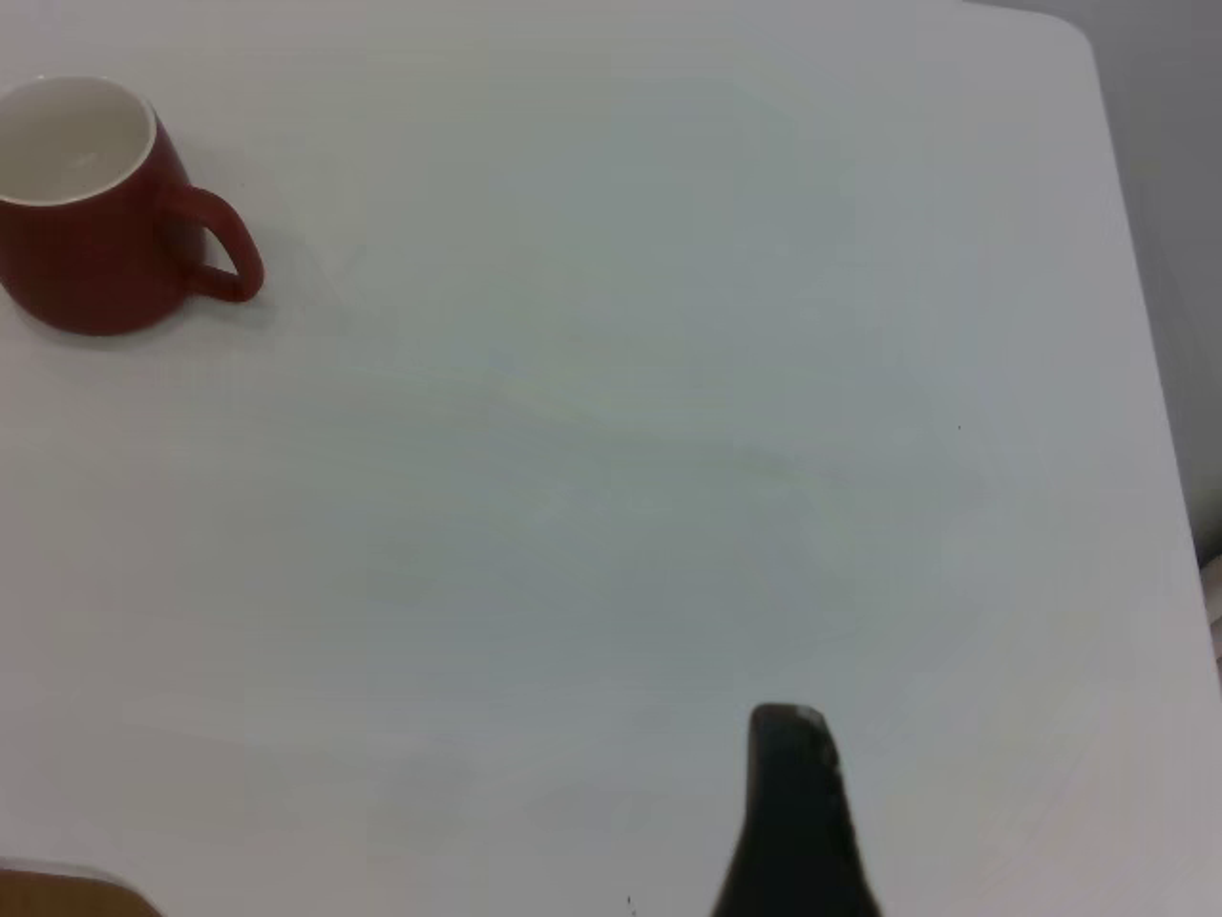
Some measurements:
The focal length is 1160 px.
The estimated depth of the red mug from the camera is 19.4 inches.
